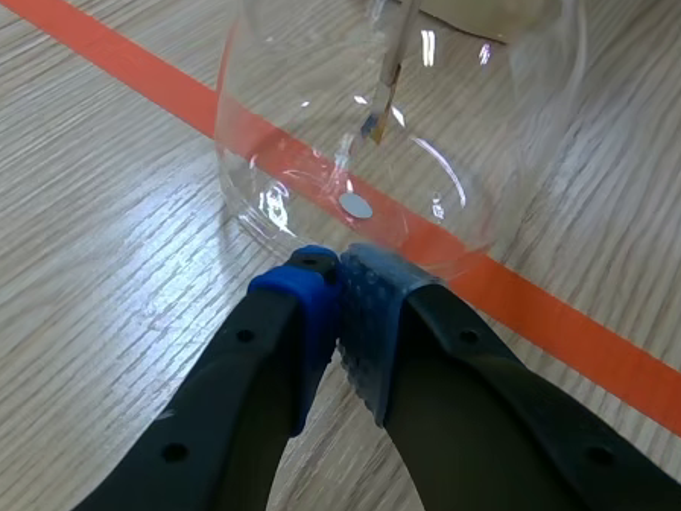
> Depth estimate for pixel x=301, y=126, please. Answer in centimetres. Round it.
21 centimetres
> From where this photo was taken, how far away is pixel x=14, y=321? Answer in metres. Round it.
0.16 metres
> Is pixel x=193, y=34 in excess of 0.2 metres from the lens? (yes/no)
yes
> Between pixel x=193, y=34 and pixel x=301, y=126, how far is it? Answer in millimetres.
75 millimetres
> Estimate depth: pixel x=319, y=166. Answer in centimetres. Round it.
20 centimetres
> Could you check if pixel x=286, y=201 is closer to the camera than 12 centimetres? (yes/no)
no
